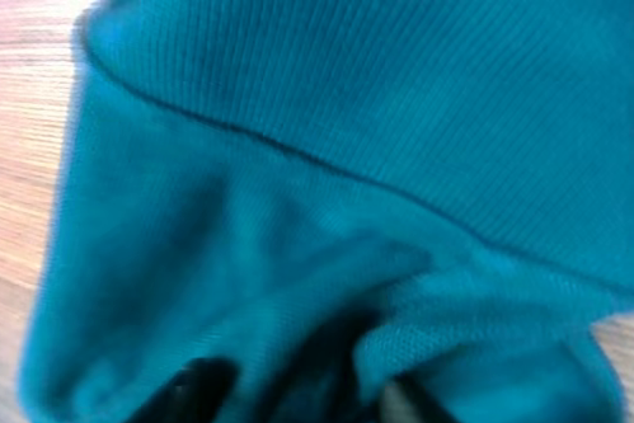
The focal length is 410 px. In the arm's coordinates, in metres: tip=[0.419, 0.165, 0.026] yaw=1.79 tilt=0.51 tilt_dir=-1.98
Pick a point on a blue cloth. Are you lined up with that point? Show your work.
Blue cloth: at (421, 255)
Going straight down, the gripper lands at: (347, 327)
Offset right in the image ≈ 0.021 m
Offset up in the image ≈ 0.026 m
Image right, in the arm's axes = (cos(yaw), sin(yaw)) = (cos(1.79), sin(1.79)) = (-0.217, 0.976)
Image up, in the arm's axes = (-sin(yaw), cos(yaw)) = (-0.976, -0.217)
Move = offset right * image right + offset up * image up = 0.021 * (-0.217, 0.976) + 0.026 * (-0.976, -0.217) = (-0.030, 0.015) m
Target = tip + move = (0.419, 0.165) + (-0.030, 0.015) = (0.389, 0.180) m
Distance to move = sqrt((-0.030)^2 + 0.015^2) = 0.034 m
Lined up (within 0.02 m)? 0.034 >= 0.02, so no
